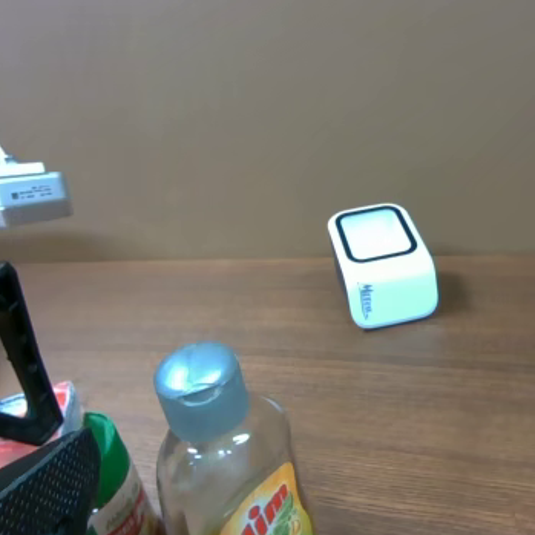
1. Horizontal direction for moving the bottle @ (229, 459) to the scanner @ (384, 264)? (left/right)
right
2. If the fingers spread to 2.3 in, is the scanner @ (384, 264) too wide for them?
yes
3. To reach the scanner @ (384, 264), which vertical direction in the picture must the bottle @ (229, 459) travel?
up
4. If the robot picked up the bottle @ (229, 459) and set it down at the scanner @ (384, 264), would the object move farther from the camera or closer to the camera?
farther
